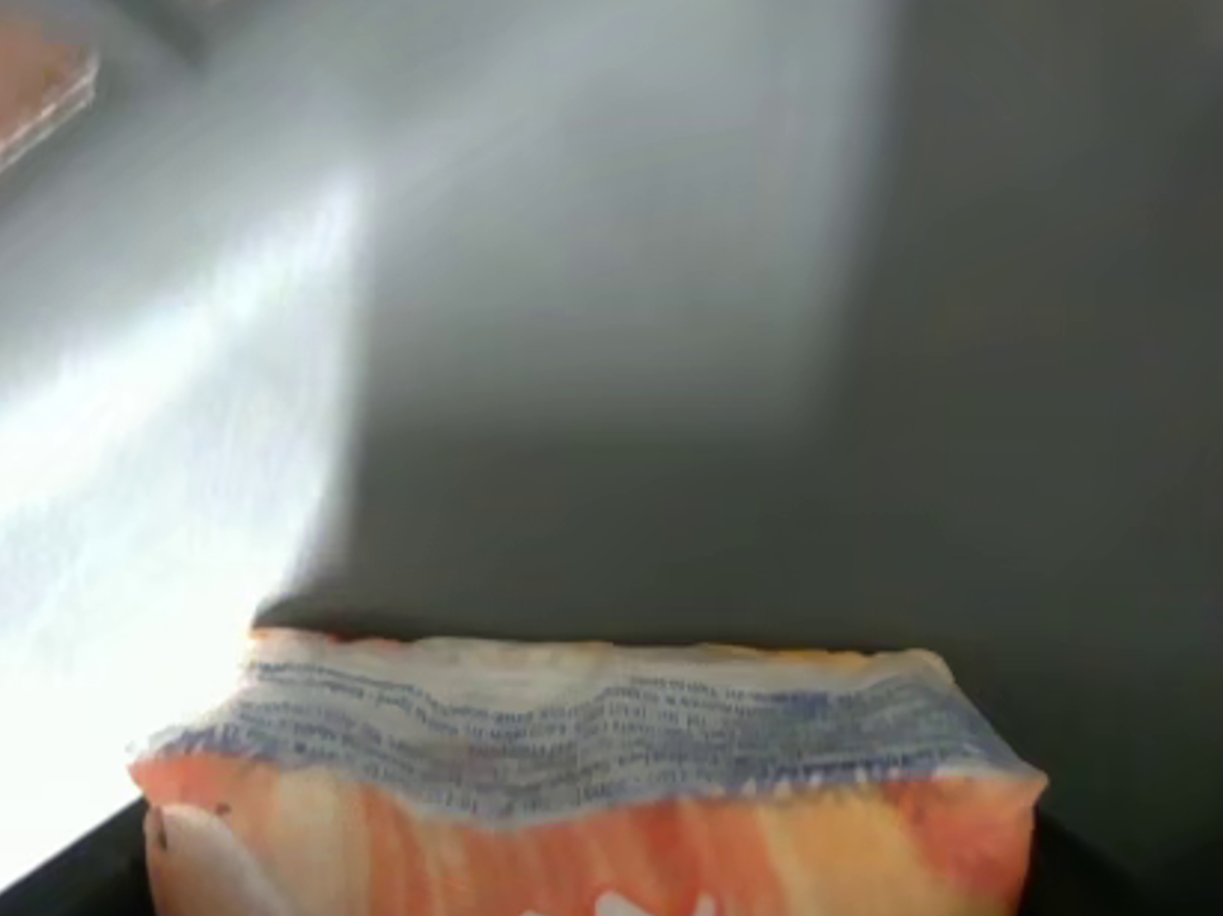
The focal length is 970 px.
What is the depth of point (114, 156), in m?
0.08
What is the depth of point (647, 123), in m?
0.09
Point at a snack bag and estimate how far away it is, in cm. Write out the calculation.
Pixel: (468, 816)
Edge pixels: (150, 813), (1031, 813)
Apparent size = 1031 − 150 = 881 px
True size ≈ 6.2 cm
Distance = focal length × true size ÷ apparent size = 970 × 6.2 ÷ 881 = 6.8 cm
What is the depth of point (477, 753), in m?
0.07
